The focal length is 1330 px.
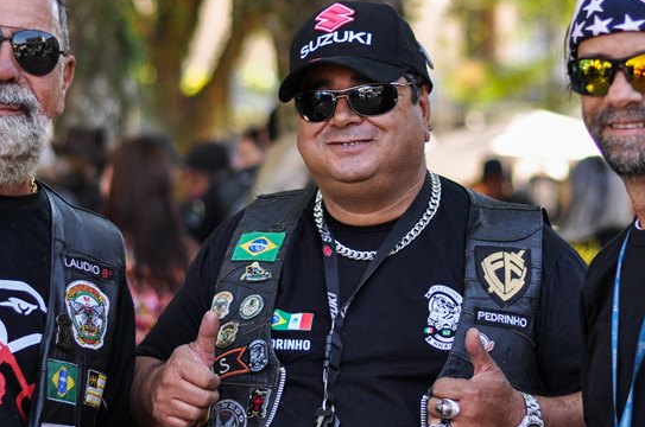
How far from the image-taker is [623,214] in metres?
10.6

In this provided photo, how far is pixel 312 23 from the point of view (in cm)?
380

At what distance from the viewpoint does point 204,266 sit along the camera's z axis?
3992mm

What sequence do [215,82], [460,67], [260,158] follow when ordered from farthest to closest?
[460,67]
[215,82]
[260,158]

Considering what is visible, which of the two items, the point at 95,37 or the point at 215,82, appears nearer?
the point at 95,37

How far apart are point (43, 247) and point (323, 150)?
0.81 m

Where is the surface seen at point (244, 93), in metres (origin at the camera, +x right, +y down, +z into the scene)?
(-2.73, -4.20, 46.18)

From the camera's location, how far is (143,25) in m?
16.9

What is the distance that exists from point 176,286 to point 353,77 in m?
2.75

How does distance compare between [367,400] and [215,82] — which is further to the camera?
[215,82]

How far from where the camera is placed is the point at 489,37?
143 ft

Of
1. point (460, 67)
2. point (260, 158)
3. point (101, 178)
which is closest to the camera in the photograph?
point (101, 178)

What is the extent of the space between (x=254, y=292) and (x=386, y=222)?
426mm

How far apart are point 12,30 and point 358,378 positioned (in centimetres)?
133

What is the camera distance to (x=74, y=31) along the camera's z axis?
916cm

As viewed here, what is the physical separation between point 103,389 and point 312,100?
0.99m

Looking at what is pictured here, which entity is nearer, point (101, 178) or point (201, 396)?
point (201, 396)

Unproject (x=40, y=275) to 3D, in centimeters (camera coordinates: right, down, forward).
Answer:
(-75, 16, 358)

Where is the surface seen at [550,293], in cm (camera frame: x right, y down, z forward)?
(63, 22, 366)

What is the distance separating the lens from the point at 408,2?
8314mm

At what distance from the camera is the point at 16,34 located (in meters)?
3.61

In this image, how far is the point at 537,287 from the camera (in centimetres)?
363

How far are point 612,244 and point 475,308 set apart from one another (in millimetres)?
518
